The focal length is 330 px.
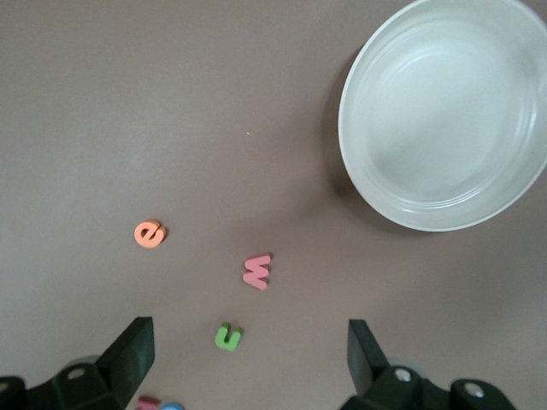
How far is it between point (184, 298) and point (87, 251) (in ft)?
0.338

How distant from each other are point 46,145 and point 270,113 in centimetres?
20.1

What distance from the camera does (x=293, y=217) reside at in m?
0.319

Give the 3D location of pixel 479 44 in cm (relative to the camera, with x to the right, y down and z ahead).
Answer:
(17.6, -14.0, 28.3)

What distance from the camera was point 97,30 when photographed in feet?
0.887

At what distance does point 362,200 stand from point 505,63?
6.70 inches

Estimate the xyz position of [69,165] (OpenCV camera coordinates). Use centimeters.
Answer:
(-18.6, -3.7, 29.5)

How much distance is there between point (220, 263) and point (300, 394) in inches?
7.17

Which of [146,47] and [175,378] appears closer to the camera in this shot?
[146,47]

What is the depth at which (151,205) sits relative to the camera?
30.8 centimetres

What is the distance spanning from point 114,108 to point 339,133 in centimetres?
19.5

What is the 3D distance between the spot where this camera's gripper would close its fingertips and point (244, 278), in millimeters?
165

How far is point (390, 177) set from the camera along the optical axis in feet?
1.008

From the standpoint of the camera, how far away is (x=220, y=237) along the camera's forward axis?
12.59 inches

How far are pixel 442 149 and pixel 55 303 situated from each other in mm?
405

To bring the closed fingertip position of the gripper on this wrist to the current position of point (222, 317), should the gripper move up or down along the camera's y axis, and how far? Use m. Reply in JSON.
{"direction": "down", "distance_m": 0.055}

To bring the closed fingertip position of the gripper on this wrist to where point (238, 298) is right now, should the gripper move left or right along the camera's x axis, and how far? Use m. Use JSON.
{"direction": "left", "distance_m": 0.028}

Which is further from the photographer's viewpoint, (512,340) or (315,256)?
(512,340)

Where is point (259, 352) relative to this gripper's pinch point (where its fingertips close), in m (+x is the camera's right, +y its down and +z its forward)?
(-0.007, 0.098, 0.191)

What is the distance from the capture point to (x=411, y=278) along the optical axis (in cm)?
34.2

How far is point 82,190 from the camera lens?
0.301m

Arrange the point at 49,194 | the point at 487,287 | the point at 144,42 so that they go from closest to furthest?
the point at 144,42, the point at 49,194, the point at 487,287

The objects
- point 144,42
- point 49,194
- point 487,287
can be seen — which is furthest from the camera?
point 487,287

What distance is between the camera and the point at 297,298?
341 millimetres

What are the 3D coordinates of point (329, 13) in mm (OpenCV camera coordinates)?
(45, -163, 276)

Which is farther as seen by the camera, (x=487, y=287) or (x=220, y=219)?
(x=487, y=287)

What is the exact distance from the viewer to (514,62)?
28.5 cm
